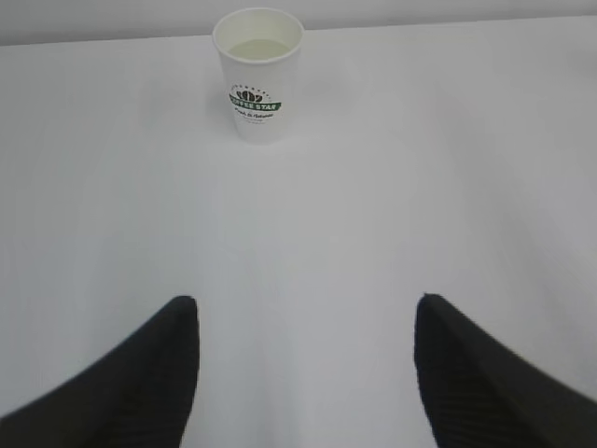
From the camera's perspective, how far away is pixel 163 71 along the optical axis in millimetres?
570

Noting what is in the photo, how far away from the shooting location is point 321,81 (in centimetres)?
56.7

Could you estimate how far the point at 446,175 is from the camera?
0.473 meters

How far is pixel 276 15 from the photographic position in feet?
1.473

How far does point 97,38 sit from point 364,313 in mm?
524

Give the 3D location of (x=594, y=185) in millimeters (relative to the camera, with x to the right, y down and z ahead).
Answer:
(299, -24, 468)

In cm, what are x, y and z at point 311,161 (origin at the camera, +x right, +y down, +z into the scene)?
(1.3, -4.9, 48.3)

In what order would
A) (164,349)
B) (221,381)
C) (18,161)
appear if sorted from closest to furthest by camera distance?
1. (164,349)
2. (221,381)
3. (18,161)

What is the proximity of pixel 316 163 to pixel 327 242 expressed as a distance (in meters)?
0.100

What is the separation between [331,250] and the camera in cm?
41.4

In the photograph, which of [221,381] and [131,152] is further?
[131,152]

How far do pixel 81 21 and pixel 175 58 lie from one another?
5.61 inches

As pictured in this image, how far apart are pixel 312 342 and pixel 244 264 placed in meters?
0.091

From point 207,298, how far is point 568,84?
19.86 inches

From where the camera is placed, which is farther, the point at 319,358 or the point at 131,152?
the point at 131,152

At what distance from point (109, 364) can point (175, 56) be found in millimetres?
566

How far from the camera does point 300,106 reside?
53.7 centimetres

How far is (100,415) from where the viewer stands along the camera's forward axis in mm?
71

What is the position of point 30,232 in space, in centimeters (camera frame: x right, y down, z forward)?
(-24.2, 2.2, 41.8)

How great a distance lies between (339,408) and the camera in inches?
12.99

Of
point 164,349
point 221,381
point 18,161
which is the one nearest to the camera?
point 164,349

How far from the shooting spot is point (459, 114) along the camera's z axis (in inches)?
20.97
